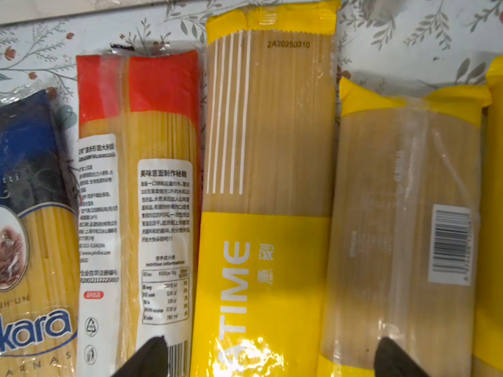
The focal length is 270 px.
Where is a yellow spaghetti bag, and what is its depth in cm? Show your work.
Position in the image: (270, 140)
Endpoints: (201, 219), (329, 226)
Apparent span = √((329 - 201)² + (226 - 219)²) = 128 px
Real span ≈ 7.9 cm
Distance from the camera = focal length × real span / apparent span = 270 × 7.9 / 128 = 16.7 cm
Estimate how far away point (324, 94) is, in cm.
16.7
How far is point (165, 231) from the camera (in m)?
0.164
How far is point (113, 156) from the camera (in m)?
0.171
